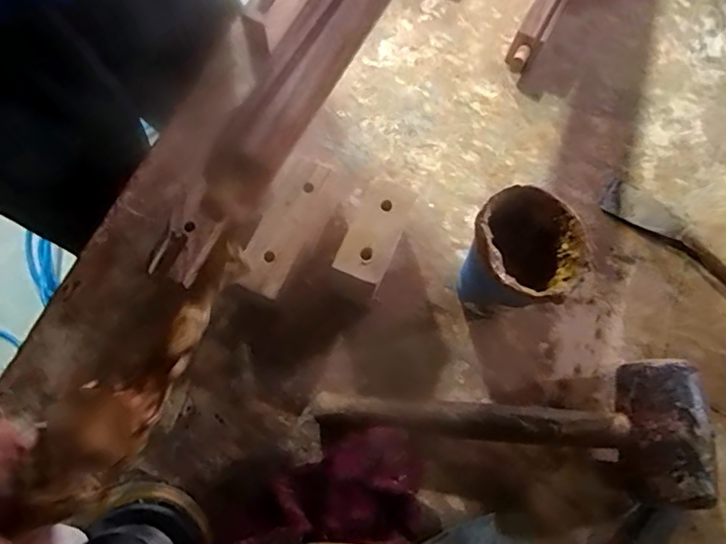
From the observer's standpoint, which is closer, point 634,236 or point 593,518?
point 593,518

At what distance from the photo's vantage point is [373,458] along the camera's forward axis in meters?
0.406

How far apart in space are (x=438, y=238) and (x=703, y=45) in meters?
0.401

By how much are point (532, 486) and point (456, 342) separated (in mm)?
135

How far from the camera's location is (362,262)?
42.9cm

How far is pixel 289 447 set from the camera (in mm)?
449

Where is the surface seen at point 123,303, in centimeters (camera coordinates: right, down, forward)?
(-21.7, 2.8, 48.1)

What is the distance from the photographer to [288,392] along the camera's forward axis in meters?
0.464

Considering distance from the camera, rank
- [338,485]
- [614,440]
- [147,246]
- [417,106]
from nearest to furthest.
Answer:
[338,485]
[614,440]
[147,246]
[417,106]

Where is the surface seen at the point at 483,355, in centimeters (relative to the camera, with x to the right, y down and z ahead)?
(11.1, 7.6, 49.3)

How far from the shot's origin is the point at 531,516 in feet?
1.463

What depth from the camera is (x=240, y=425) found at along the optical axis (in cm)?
45.4

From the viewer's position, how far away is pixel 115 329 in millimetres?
472

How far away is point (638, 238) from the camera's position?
0.532 meters

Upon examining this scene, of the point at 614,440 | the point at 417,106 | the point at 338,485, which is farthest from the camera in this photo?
the point at 417,106

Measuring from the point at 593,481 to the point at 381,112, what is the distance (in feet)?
1.324

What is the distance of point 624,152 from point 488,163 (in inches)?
5.79

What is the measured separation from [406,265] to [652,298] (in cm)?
23.9

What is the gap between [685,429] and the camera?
1.344 ft

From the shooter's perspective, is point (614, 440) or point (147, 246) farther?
point (147, 246)

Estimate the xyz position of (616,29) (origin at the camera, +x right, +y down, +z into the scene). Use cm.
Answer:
(29.3, -28.0, 61.6)

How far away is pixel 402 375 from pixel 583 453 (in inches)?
6.73
